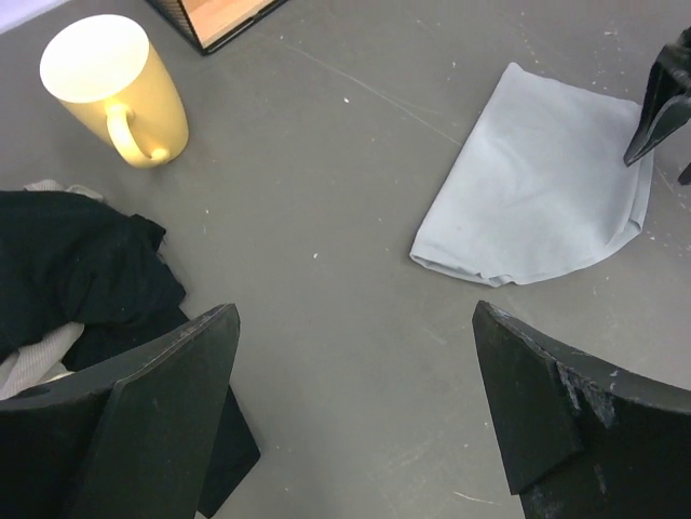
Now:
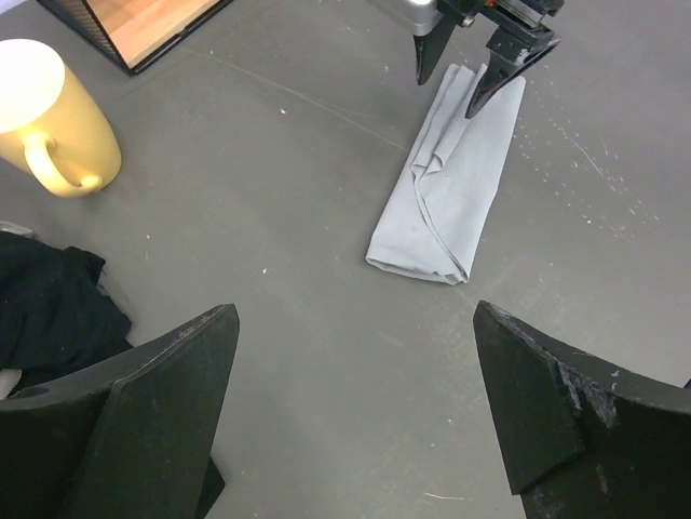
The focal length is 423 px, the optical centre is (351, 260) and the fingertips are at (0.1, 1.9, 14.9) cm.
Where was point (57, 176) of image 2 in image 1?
[133, 146]
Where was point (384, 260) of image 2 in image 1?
[428, 258]
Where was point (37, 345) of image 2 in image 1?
[100, 303]
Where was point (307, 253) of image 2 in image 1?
[356, 243]
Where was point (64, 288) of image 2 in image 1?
[128, 253]
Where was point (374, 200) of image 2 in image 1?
[422, 196]
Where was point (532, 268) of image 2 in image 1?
[586, 280]
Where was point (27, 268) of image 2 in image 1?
[97, 231]
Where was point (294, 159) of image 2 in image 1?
[352, 149]
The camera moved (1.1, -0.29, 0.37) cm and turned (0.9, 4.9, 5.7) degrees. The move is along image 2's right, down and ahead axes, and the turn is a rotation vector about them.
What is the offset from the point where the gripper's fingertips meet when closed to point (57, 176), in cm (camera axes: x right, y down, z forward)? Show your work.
Same point in image 1: (133, 146)
Lens distortion: small, but the shift is too small to rely on once the turn is undone
Estimated depth ≈ 28.1 cm
Right of the camera ≈ -19.8 cm
Down from the camera ≈ -5.6 cm
Offset = (right, down, depth) - fingertips = (-19.8, -5.6, 28.1) - (0.1, 1.9, 14.9) = (-19.9, -7.5, 13.2) cm
If I closed now, would that point be between the fingertips? no
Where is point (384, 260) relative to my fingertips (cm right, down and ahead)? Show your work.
Same point in image 1: (428, 258)
Lens distortion: small
Without the rotation = (428, 258) rotated by (-0.9, -4.9, -5.7) degrees = (391, 259)
Shift in x = 391 - 384 = 7 px, too small to triangulate
Estimated depth ≈ 34.1 cm
Right of the camera = (x - centre x) * depth / focal length = (384 - 351) * 34.1 / 423 = 2.7 cm
Down from the camera = (y - centre y) * depth / focal length = (260 - 260) * 34.1 / 423 = 0.0 cm
Offset = (right, down, depth) - fingertips = (2.7, 0.0, 34.1) - (0.1, 1.9, 14.9) = (2.6, -1.9, 19.2) cm
If I closed now, would that point be between the fingertips? no
